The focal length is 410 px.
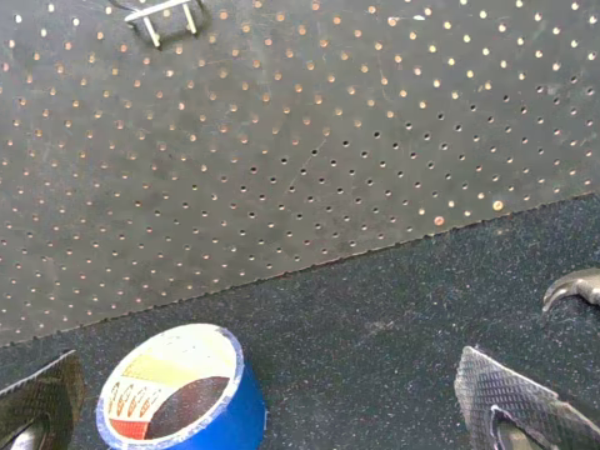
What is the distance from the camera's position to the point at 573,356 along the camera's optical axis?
0.801ft

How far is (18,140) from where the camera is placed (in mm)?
311

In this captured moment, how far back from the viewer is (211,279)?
0.38 meters

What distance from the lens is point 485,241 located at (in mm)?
346

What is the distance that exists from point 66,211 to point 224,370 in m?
0.20

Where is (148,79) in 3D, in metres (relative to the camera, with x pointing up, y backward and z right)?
(0.109, -0.300, -0.114)

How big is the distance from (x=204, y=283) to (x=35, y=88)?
210 mm

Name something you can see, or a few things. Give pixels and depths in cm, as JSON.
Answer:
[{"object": "tape", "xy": [179, 400], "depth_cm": 28.2}]

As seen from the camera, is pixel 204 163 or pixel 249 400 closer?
pixel 249 400

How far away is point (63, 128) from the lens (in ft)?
1.02

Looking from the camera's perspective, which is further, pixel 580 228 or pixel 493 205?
pixel 493 205

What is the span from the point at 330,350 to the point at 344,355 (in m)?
0.01

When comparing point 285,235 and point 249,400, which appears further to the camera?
point 285,235

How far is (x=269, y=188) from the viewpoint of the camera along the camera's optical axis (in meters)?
0.34

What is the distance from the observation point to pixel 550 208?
0.36 meters

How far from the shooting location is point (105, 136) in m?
0.32

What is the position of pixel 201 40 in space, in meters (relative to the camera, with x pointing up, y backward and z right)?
(0.133, -0.291, -0.071)

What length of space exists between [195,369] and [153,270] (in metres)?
0.12
